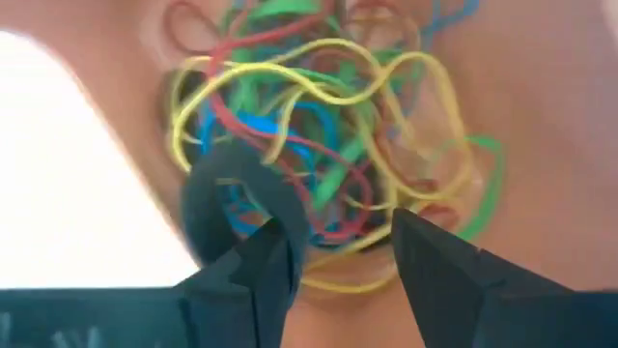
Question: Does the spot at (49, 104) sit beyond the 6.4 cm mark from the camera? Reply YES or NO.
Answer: YES

